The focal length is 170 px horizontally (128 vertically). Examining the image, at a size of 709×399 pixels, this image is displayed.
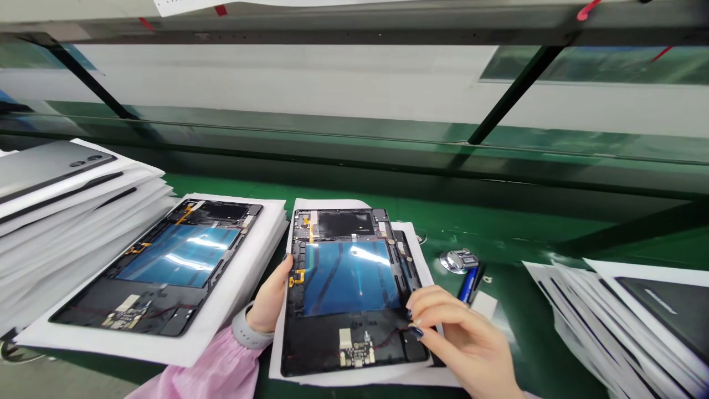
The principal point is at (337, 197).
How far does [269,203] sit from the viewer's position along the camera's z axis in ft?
1.12

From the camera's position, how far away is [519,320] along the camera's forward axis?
27.8 centimetres

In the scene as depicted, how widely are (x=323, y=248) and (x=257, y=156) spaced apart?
26.02 inches

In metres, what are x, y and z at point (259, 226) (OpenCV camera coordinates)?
(-0.138, 0.067, 0.303)

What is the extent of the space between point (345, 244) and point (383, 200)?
0.29m

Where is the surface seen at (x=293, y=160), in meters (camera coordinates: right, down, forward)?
(-0.178, -0.203, 0.696)

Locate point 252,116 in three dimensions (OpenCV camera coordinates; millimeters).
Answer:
(-650, -822, 1310)

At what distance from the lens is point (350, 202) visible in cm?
31.1

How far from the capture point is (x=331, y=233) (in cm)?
26.5

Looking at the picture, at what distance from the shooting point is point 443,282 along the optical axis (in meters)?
0.33

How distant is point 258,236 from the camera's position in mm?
289

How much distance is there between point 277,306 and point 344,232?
0.472 feet

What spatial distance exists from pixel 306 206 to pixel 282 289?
15.4 centimetres

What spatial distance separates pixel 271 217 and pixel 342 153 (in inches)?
22.66

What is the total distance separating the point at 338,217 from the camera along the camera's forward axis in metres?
0.28

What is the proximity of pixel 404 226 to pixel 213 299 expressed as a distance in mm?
348

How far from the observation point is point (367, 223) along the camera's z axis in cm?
28.1

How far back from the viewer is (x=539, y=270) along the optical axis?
1.048ft
